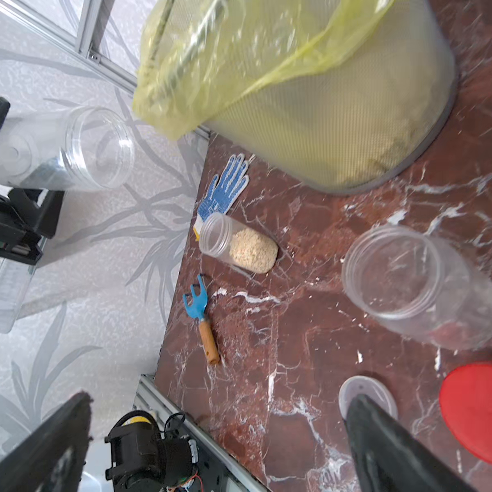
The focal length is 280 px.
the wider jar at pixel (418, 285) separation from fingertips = 15.8 centimeters.
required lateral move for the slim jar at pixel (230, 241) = Right.
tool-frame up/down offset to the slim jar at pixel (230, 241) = Down: 8.9 centimeters.
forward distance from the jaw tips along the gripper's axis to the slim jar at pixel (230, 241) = 31.2 centimeters.
